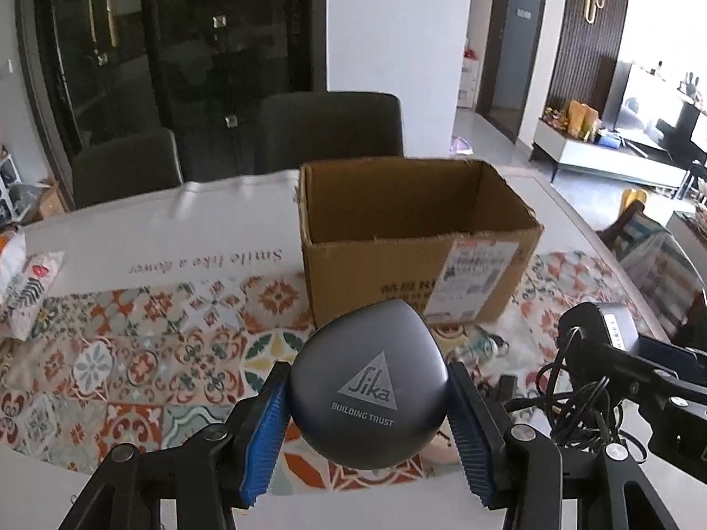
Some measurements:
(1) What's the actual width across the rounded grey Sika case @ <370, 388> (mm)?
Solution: Approximately 46 mm.
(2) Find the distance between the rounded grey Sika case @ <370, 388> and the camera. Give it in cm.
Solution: Somewhere near 8.6 cm.
